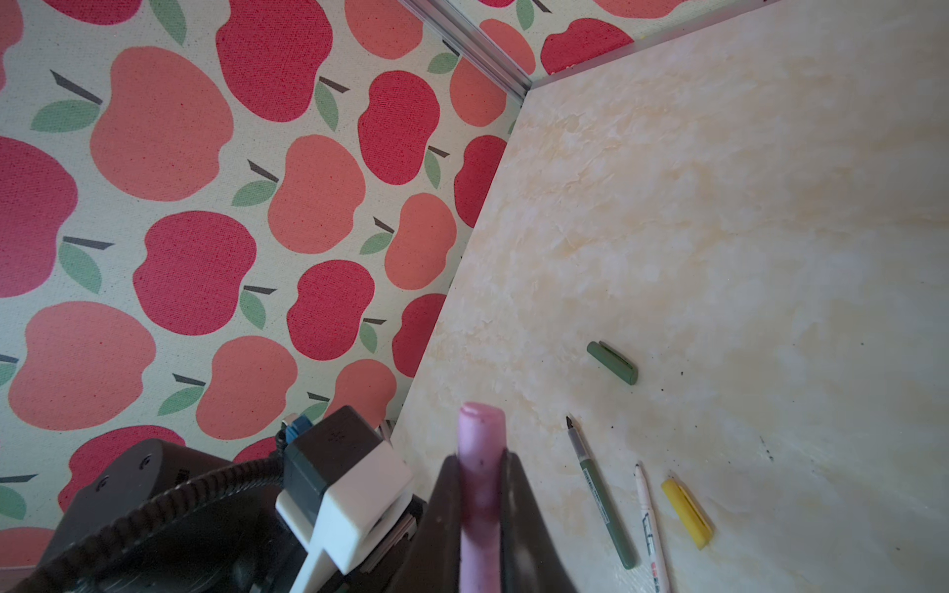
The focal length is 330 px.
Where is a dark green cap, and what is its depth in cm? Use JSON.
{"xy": [611, 361], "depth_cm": 32.8}
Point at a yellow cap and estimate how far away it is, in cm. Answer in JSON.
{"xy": [688, 517], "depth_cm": 24.3}
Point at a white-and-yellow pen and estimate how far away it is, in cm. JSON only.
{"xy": [648, 529], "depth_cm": 26.3}
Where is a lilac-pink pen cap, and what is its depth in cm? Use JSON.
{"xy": [480, 431], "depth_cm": 8.7}
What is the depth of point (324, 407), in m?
0.658
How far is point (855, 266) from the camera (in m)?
0.221
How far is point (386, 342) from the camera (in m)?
0.686
